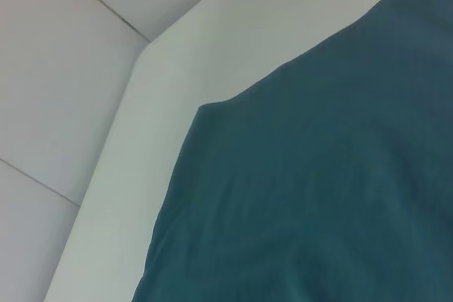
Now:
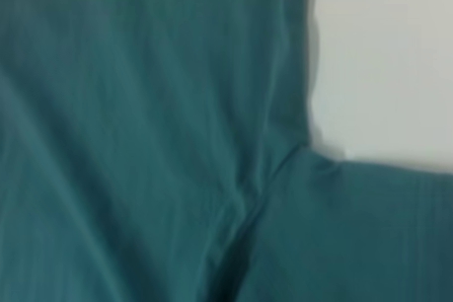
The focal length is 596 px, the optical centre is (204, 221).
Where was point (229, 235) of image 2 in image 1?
out of view
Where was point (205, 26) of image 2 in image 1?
out of view
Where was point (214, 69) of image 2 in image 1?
out of view
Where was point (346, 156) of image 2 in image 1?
out of view
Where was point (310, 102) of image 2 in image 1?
out of view
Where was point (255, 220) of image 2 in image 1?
out of view
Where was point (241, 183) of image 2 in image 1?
out of view
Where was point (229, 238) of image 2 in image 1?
out of view
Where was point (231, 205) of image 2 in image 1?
out of view
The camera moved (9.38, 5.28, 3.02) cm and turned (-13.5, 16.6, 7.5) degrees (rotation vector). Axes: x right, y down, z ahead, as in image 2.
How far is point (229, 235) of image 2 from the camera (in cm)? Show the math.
Match in image 1: out of view, so can't triangulate
Depth by eye ≈ 27.5 cm
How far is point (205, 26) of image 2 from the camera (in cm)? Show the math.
Match in image 1: out of view, so can't triangulate
Depth by eye ≈ 31.8 cm
